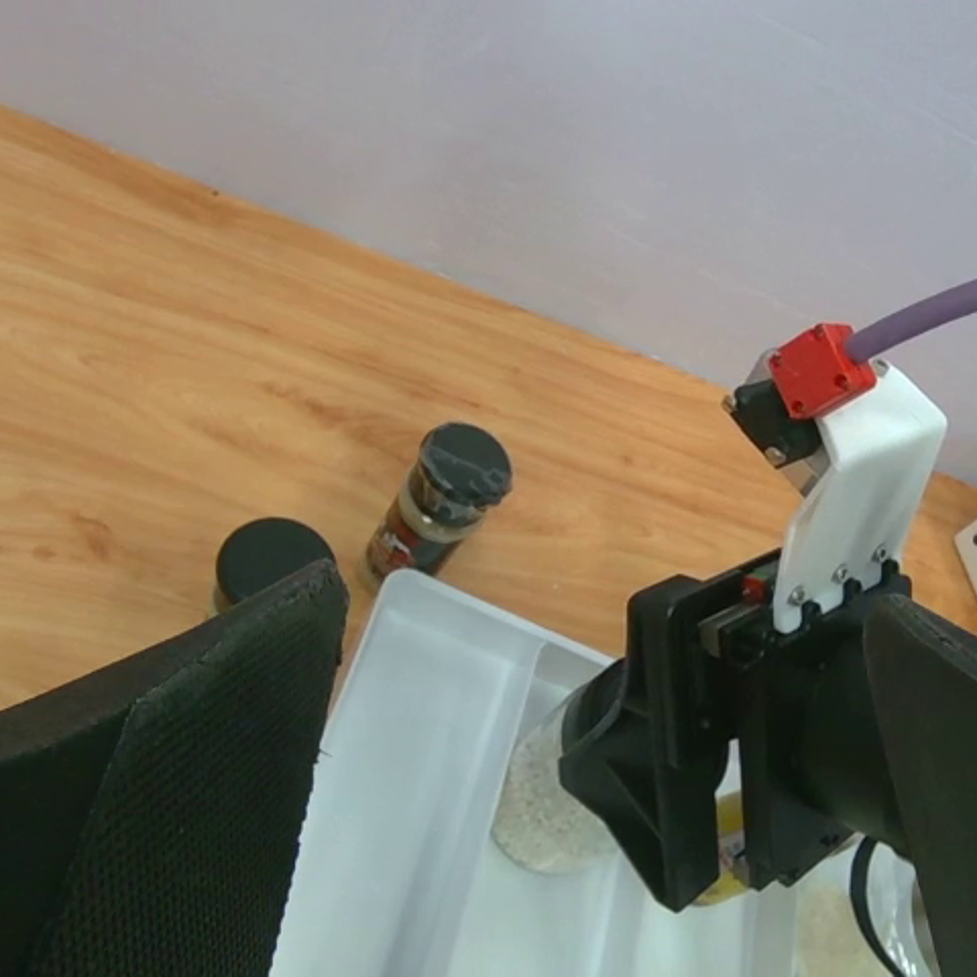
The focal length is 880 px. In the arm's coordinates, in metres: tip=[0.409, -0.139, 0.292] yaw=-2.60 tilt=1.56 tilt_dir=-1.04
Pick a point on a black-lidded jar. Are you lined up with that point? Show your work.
Black-lidded jar: pixel (458, 477)
Spot straight below the gripper: (285, 935)
Offset right in the picture ≈ 0.010 m
Offset up in the picture ≈ 0.154 m
Picture right, in the arm's axes = (cos(yaw), sin(yaw)) = (cos(-2.60), sin(-2.60)) = (-0.857, -0.516)
Picture up, in the arm's axes = (-sin(yaw), cos(yaw)) = (0.516, -0.857)
Move = offset right · picture right + offset up · picture up = 0.010 · (-0.857, -0.516) + 0.154 · (0.516, -0.857) = (0.071, -0.137) m
New position = tip + move = (0.409, -0.139) + (0.071, -0.137) = (0.480, -0.276) m
Length of the move = √(0.071² + (-0.137)²) = 0.154 m
Lined up (within 0.02 m)? 0.154 ≥ 0.02, so no
